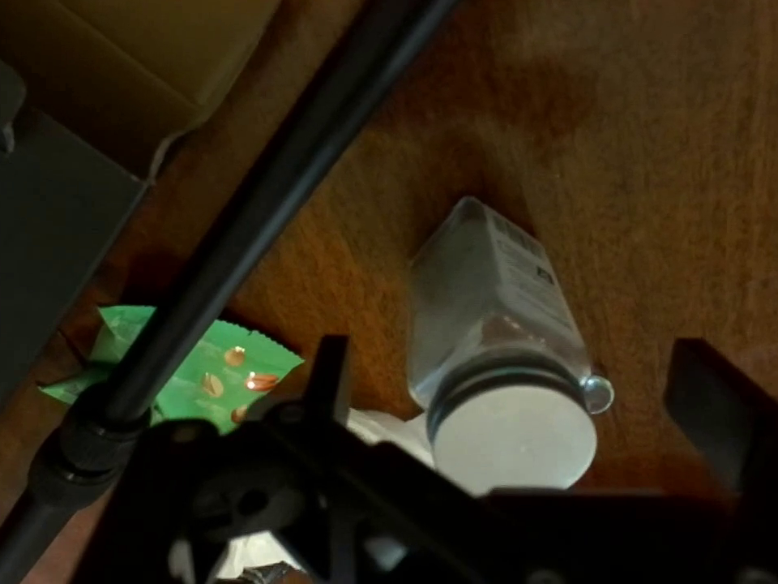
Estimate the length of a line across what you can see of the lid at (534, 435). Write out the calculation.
Actual span ≈ 4.3 cm
Edges: (432, 443), (595, 431)
Span in pixels = √((595 - 432)² + (443 - 431)²) = 163 px
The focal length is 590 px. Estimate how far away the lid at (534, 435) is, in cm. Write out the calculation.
Distance from the camera = focal length × actual span / span in pixels = 590 × 4.3 / 163 = 15.6 cm
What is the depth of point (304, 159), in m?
0.167
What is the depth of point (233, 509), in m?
0.113
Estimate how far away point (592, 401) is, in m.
0.271
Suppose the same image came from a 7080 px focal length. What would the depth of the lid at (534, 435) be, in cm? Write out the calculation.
Distance from the camera = focal length × actual span / span in pixels = 7080 × 4.3 / 163 = 186.8 cm
